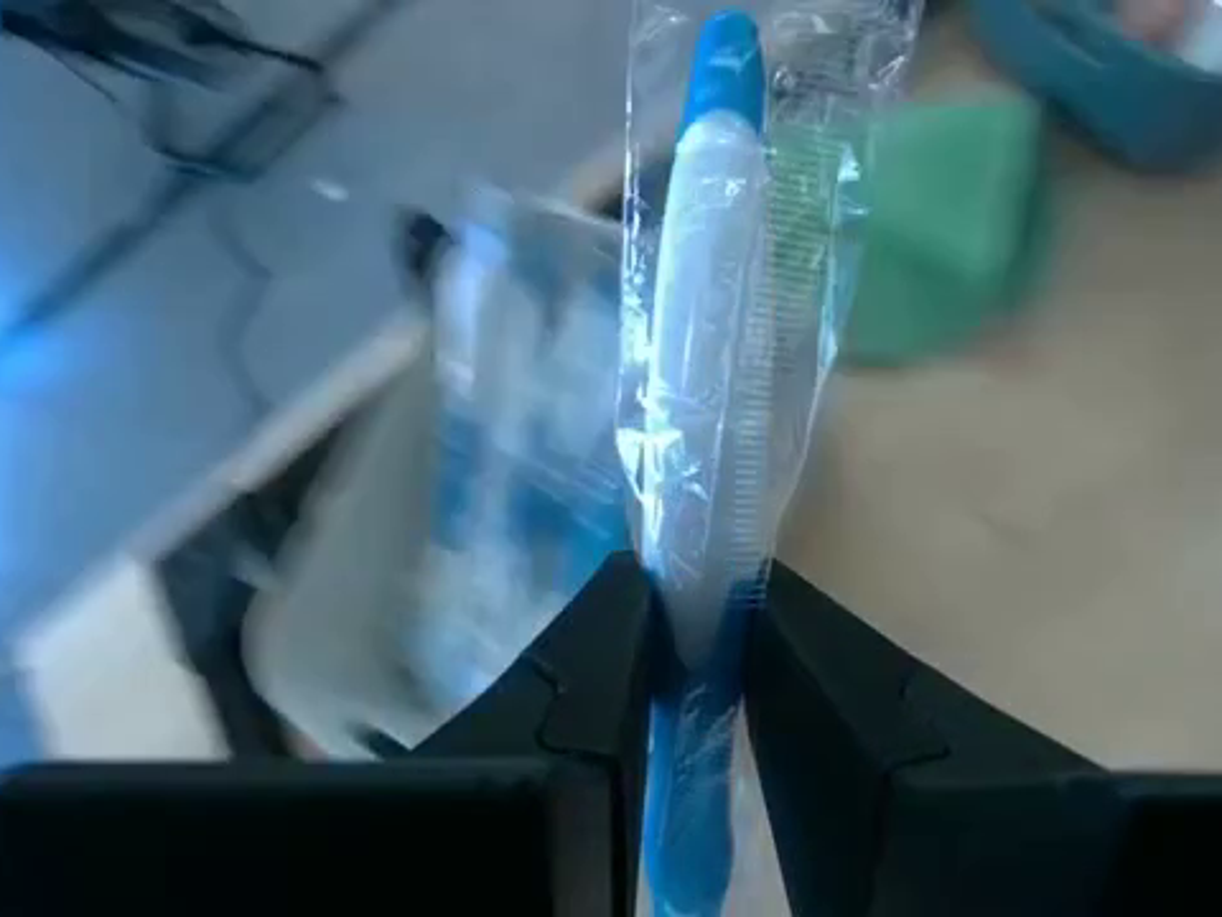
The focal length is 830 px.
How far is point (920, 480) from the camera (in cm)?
30.6
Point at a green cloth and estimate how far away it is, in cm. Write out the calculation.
Position in the image: (955, 151)
Edges: (935, 352), (967, 97)
Apparent size = sqrt((967 - 935)**2 + (352 - 97)**2) = 257 px
Real size ~ 9.6 cm
Depth = focal length * real size / apparent size = 830 * 9.6 / 257 = 31.0 cm
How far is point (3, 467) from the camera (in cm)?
172.1
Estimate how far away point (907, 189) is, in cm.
31.2
